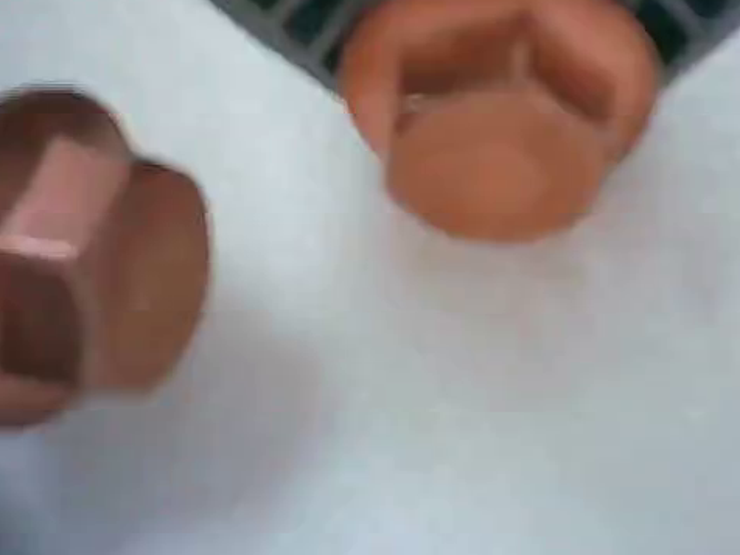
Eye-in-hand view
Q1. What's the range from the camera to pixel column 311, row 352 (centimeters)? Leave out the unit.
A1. 12.3

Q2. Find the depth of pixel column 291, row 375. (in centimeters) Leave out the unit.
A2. 12.6

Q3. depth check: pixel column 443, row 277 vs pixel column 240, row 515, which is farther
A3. pixel column 240, row 515

